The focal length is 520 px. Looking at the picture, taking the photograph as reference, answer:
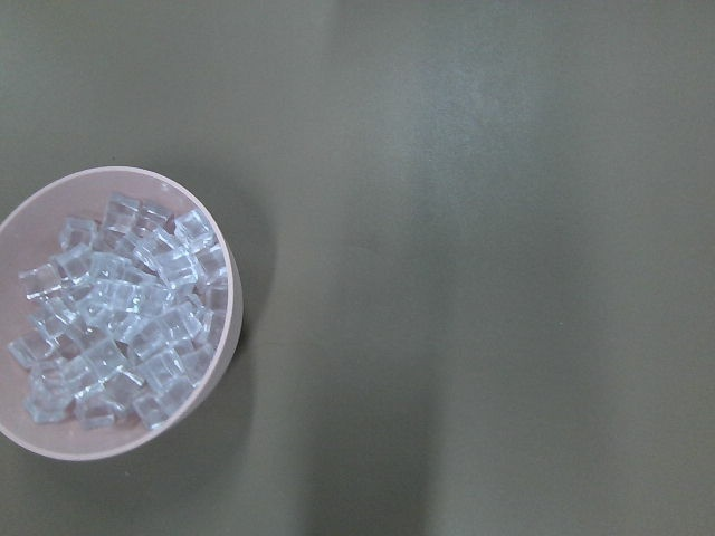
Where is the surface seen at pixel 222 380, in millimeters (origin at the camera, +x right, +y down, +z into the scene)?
(-111, 93, 422)

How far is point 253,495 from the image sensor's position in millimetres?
397

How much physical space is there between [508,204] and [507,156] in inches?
1.68

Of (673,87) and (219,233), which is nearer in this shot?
(219,233)

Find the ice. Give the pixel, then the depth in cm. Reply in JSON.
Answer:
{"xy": [123, 324], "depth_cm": 38.9}

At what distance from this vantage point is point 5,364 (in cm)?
37.0

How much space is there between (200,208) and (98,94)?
0.814 ft

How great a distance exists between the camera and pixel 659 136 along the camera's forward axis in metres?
0.418

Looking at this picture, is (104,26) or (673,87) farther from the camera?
(104,26)

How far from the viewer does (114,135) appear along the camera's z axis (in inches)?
19.43

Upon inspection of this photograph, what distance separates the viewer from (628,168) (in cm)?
41.5

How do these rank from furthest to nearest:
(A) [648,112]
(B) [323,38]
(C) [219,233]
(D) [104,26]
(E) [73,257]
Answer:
(D) [104,26] > (B) [323,38] > (A) [648,112] > (E) [73,257] > (C) [219,233]

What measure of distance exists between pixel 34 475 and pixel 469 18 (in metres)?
0.544

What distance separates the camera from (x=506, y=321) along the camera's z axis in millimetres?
401

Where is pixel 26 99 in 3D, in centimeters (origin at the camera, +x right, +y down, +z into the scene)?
(-33.6, -16.8, 52.0)

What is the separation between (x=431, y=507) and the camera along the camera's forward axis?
0.378m

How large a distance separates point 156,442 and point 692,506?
0.397 metres

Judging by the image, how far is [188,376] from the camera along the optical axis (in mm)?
380
